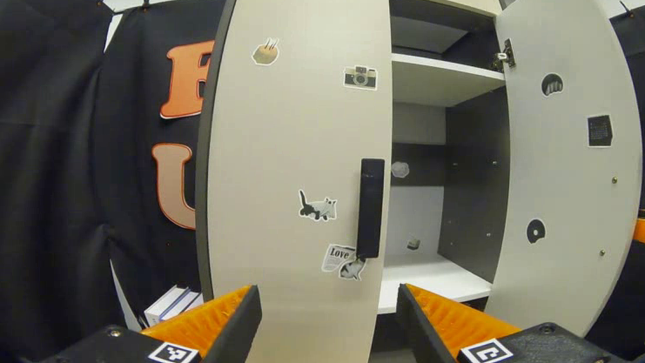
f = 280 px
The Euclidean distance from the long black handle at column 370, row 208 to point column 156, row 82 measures 0.84 m.
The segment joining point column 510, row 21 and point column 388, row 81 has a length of 0.29 m.
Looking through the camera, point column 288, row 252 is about 0.37 m away.
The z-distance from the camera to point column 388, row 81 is 0.36 m.
